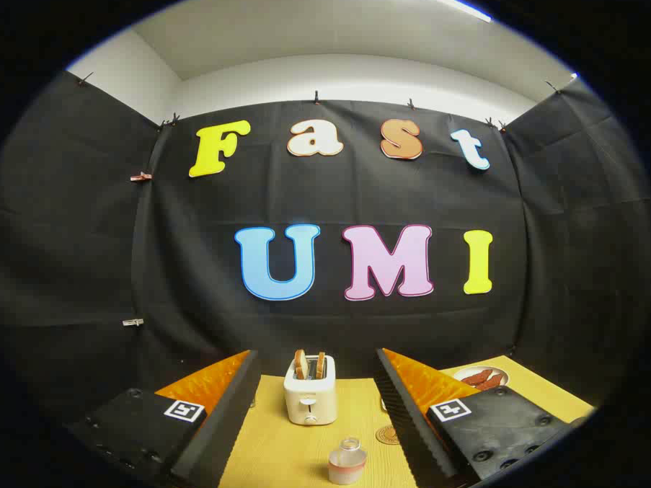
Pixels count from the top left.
1. the camera and the point at x=424, y=175 more than 0.5 meters apart? Reply YES or NO.
YES.
2. i need the depth for the point at x=290, y=336
0.800 meters.
3. Let me know the depth of the point at x=399, y=99.
1.091 meters.
4. What depth does the camera see the point at x=229, y=259 at?
0.839 meters.
5. How far away does the point at x=474, y=112 sit from the point where this was shot?
1.125 meters.
6. distance the point at x=477, y=322 and the point at x=290, y=336
0.814 meters.
